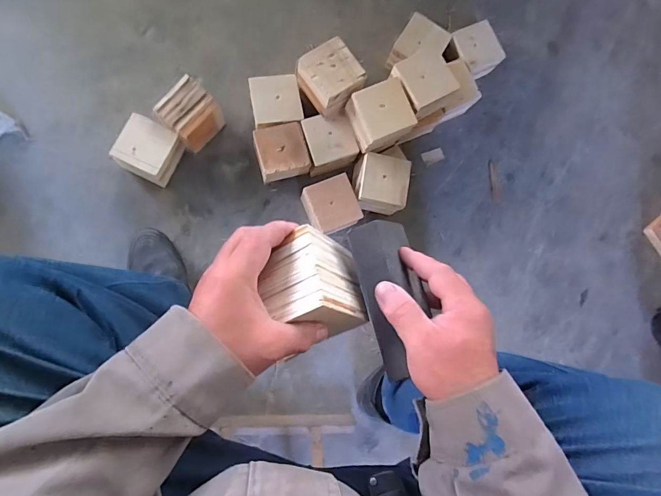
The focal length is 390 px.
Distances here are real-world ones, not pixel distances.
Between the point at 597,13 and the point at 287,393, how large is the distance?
111.3cm

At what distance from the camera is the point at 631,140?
90.0 cm

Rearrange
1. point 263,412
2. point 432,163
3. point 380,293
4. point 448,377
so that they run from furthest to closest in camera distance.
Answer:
point 432,163 > point 263,412 > point 380,293 > point 448,377

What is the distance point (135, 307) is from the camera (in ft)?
1.643

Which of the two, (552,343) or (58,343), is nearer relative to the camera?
(58,343)

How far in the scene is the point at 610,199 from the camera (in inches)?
35.23

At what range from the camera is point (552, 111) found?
88.3 centimetres

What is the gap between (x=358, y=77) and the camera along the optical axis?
0.680m

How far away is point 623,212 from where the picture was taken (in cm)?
89.2

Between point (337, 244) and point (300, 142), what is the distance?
41.4 cm

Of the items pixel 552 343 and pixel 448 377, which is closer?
pixel 448 377

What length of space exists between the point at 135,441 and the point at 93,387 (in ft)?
0.151

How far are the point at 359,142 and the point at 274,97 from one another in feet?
0.608

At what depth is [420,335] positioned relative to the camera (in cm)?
31.1

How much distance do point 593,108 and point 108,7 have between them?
43.24 inches

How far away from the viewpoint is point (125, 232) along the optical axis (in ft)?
2.392

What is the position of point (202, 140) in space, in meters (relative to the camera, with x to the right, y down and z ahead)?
(-0.261, -0.218, 0.774)

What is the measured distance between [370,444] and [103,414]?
0.609 m

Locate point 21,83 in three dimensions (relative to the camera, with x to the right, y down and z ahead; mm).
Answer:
(-636, -337, 770)

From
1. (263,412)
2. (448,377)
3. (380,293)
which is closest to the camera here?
(448,377)

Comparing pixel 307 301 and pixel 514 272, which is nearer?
pixel 307 301

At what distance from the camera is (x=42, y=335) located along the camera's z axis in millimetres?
303

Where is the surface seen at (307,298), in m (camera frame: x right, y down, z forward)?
(-0.019, 0.041, 0.311)
